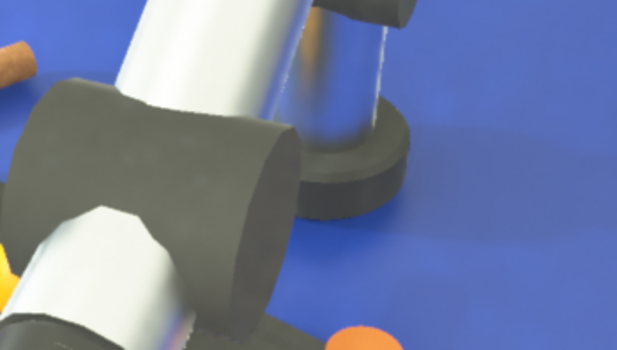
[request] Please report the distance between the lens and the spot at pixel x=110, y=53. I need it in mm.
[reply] 826mm.
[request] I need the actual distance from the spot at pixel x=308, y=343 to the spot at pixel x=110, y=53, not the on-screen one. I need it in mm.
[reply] 307mm.
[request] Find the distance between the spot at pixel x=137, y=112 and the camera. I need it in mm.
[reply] 416mm.
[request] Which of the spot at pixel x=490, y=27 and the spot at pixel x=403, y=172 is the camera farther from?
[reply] The spot at pixel x=490, y=27.
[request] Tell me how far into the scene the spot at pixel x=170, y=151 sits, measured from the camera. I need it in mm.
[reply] 402mm.
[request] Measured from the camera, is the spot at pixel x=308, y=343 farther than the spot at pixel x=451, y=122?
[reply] No.
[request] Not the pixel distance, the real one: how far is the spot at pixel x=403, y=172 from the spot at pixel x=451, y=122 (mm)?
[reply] 84mm.
